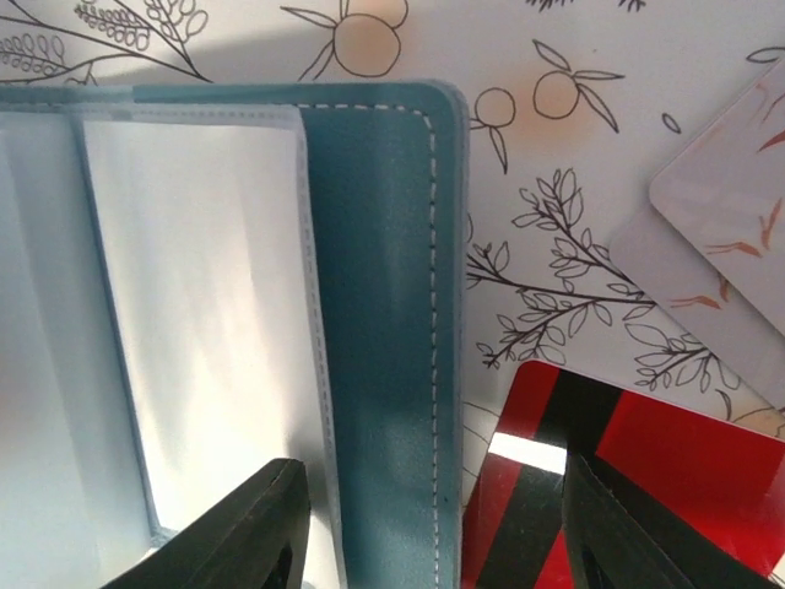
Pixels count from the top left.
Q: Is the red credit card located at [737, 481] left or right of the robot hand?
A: It's right for the red credit card located at [737, 481].
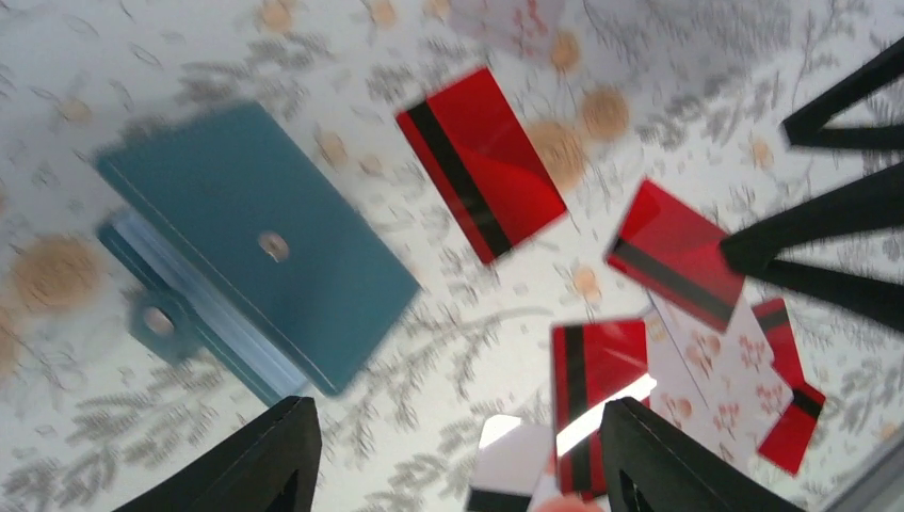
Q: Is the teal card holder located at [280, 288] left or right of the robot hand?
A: It's left for the teal card holder located at [280, 288].
